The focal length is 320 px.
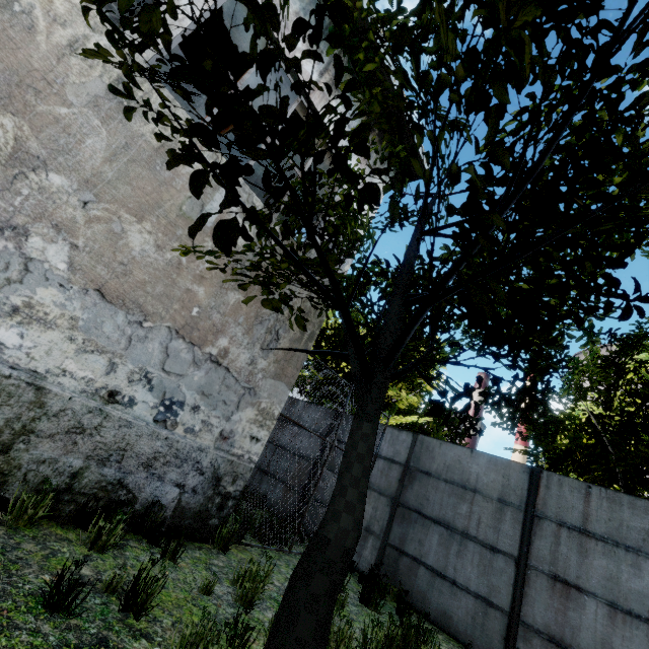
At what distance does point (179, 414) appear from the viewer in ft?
16.2

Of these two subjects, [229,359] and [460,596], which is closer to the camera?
[229,359]

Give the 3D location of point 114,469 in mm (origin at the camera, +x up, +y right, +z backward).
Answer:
(-1919, -2794, -4309)

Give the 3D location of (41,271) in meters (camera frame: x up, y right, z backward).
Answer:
(0.60, -3.21, -3.67)

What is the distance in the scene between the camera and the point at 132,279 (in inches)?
172

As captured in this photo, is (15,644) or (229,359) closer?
(15,644)

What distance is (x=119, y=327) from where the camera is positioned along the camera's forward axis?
4.27m

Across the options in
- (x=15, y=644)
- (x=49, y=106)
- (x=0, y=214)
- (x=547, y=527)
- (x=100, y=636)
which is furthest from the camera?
(x=547, y=527)

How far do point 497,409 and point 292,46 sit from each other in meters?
4.38

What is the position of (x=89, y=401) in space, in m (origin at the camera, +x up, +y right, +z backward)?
(-0.96, -2.94, -4.07)

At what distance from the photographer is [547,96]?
3.43m

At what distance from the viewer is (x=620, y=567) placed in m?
5.80

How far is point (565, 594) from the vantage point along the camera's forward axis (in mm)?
5992

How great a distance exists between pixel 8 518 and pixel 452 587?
25.9ft

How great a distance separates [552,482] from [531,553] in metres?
1.47

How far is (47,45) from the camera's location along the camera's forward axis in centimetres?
362

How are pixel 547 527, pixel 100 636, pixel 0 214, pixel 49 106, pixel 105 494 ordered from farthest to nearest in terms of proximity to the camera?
pixel 547 527 → pixel 105 494 → pixel 49 106 → pixel 0 214 → pixel 100 636

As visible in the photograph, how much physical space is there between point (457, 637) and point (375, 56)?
9988 mm

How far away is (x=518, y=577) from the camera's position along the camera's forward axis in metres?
6.43

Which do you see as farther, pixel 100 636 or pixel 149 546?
pixel 149 546

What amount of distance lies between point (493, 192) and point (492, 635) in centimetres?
805

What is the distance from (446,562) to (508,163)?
852 cm

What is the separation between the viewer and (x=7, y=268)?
3471mm
